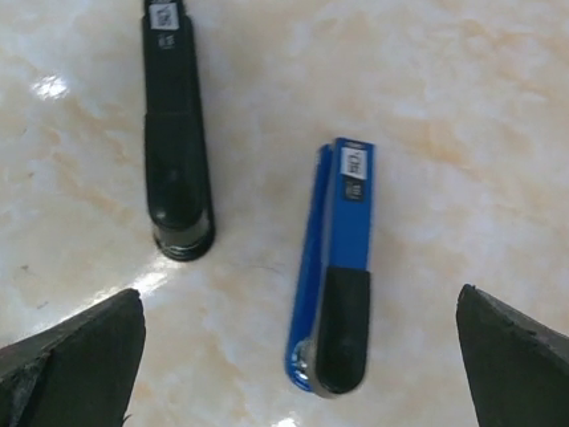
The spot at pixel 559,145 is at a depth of 0.359 m.
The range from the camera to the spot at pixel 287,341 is 0.317 m.
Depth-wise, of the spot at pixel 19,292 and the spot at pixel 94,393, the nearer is the spot at pixel 94,393.
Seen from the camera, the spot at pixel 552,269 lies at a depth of 0.346 m.
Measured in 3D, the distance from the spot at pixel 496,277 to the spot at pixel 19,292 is 0.296 m.
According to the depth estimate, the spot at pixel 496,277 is 0.340 m from the camera.
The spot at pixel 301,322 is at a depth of 0.312 m.
